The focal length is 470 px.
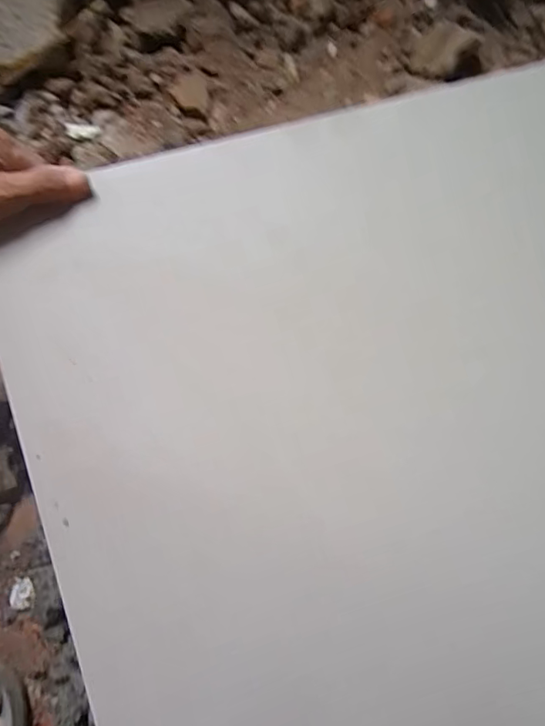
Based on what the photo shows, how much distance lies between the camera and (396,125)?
1.287ft

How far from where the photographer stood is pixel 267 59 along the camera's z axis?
22.95 inches

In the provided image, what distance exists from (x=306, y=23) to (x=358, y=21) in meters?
0.07

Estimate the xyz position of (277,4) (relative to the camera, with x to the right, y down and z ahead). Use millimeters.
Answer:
(10, -449, 580)

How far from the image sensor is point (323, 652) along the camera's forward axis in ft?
1.83

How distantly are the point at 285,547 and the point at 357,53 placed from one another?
2.080 ft

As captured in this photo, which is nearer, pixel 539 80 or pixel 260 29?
pixel 539 80

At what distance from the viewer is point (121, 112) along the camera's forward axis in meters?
0.57

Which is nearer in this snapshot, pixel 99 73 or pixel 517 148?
pixel 517 148

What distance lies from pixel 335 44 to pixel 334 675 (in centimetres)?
75.7

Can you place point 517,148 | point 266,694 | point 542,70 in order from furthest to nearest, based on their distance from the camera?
1. point 266,694
2. point 517,148
3. point 542,70

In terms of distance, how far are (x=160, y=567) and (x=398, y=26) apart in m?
0.73

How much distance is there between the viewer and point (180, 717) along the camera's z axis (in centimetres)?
53.8

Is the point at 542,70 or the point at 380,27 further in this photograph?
the point at 380,27

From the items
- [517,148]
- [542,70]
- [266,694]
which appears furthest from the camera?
[266,694]

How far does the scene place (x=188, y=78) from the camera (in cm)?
57.2

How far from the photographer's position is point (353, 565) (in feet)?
1.96

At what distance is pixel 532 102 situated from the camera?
15.49 inches

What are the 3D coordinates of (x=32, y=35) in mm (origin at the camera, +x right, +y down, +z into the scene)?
(-279, -387, 569)

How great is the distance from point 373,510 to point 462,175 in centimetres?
40.7

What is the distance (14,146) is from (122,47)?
0.30 metres

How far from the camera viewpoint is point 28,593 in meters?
0.46

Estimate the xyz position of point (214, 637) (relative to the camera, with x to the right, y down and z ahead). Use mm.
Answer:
(-67, 333, 589)
